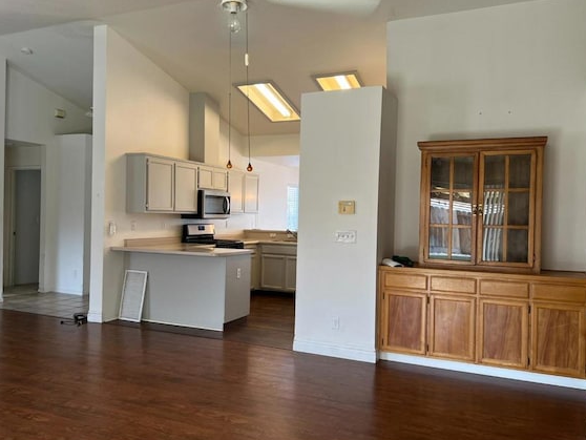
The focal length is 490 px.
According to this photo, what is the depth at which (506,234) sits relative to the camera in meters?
4.12

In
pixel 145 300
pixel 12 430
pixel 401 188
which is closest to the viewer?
pixel 12 430

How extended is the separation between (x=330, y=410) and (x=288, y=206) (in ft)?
24.0

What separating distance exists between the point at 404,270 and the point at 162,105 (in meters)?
3.97

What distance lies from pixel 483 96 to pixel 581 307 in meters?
2.02

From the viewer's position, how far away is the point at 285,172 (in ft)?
33.1

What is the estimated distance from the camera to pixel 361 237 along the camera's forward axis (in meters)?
4.38

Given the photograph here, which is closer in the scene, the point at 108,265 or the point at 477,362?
the point at 477,362

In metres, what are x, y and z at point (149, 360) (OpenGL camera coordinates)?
(-1.25, -1.23, -4.21)

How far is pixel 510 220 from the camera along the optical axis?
411cm

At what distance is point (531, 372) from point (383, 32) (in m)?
3.54

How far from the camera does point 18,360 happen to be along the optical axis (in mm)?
4121

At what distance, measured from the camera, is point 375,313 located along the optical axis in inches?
172

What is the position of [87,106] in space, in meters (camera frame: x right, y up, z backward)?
(-3.34, 1.84, -7.79)

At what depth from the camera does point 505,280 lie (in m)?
3.97

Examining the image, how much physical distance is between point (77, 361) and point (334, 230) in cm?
252

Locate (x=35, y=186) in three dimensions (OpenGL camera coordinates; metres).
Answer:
(-4.45, 0.58, -8.27)

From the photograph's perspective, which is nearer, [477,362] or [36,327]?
[477,362]

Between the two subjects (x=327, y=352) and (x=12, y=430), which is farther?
(x=327, y=352)

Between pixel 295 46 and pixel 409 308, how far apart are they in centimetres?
321

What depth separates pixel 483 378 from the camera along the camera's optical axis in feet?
13.2

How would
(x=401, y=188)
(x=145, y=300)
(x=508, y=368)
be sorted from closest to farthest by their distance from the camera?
(x=508, y=368), (x=401, y=188), (x=145, y=300)

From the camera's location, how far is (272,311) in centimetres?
643
